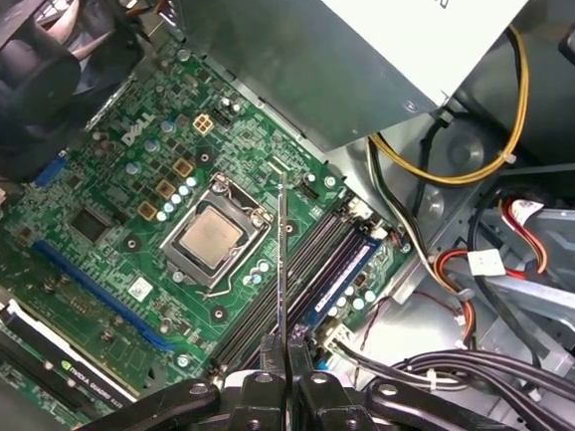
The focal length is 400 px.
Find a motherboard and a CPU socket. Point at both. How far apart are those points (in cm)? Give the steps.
Motherboard: pixel (126, 266), depth ≈ 26.1 cm
CPU socket: pixel (226, 224), depth ≈ 26.2 cm
Offset in the image plane ≈ 7.2 cm
Depth offset = 26.2 − 26.1 = 0.1 cm
Distance = √(offset in the image plane² + depth offset²) = √(7.2² + 0.1²) = 7.2 cm
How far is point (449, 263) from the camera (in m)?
0.26
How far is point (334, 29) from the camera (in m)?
0.14
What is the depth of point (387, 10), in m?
0.13
